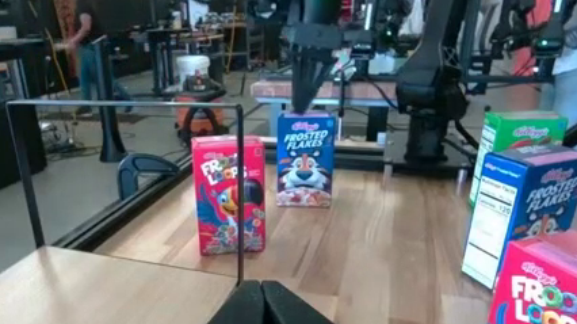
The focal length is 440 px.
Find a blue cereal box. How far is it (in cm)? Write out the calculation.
Pixel: (534, 175)
Edge pixels: (474, 205), (569, 226)
Apparent span = √((569 - 474)² + (226 - 205)²) = 97 px
Real span ≈ 8.1 cm
Depth = focal length × real span / apparent span = 440 × 8.1 / 97 = 36.7 cm
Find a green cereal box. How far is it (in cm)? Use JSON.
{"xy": [530, 128], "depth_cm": 49.4}
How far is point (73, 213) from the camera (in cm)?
281.7
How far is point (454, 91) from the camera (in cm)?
62.6
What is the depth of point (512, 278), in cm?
23.4
